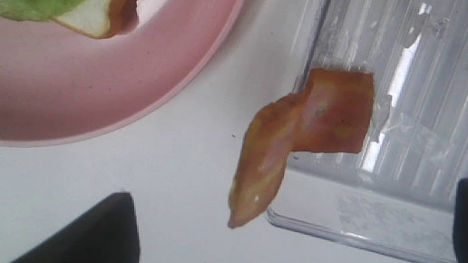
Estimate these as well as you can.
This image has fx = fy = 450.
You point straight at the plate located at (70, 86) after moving 10.2 cm left and 0.0 cm up.
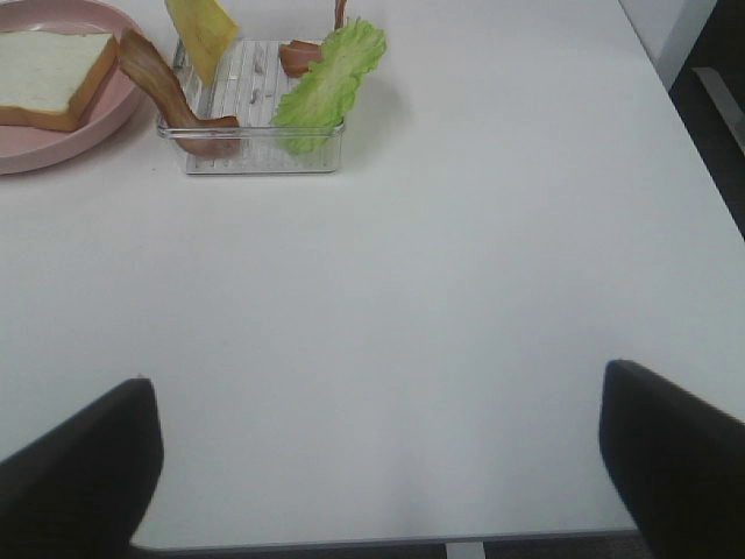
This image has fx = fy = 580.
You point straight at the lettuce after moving 0.6 cm left and 6.2 cm up.
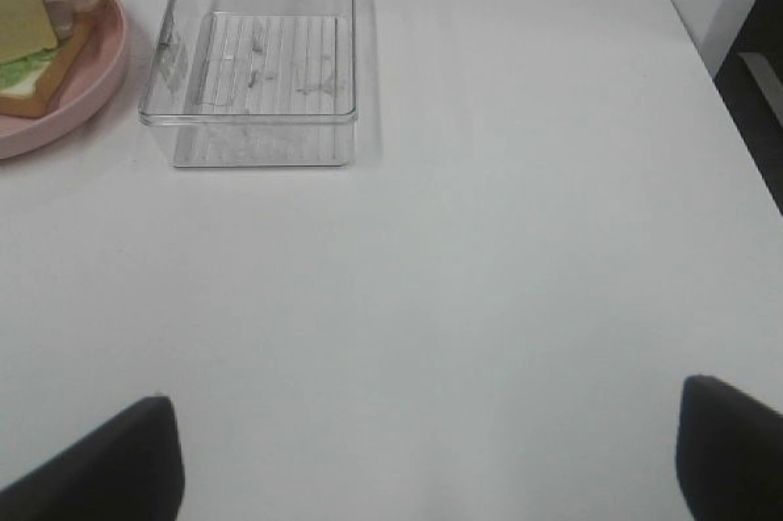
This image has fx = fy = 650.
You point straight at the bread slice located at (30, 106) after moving 25.2 cm left and 1.0 cm up.
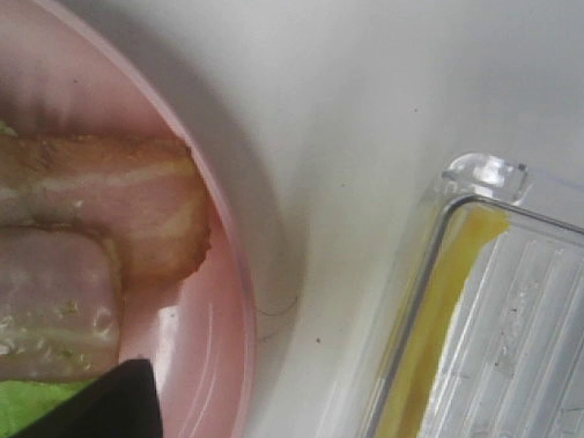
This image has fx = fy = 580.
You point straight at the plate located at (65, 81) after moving 8.7 cm left and 5.5 cm up.
